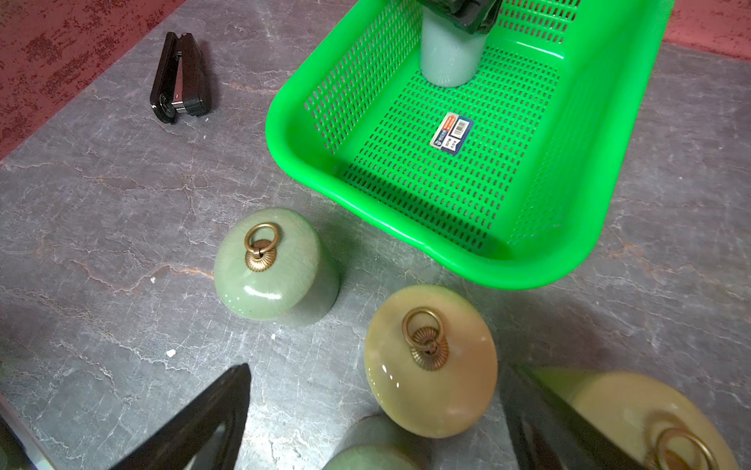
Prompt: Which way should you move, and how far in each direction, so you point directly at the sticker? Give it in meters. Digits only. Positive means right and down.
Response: (0.100, -0.049)

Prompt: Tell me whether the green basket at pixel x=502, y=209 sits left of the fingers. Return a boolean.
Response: false

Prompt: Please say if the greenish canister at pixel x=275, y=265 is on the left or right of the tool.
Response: left

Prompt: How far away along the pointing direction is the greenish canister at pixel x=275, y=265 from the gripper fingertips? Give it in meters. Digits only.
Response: 0.090

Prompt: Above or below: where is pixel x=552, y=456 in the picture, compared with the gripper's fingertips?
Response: below

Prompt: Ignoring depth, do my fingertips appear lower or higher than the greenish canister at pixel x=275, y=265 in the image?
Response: lower

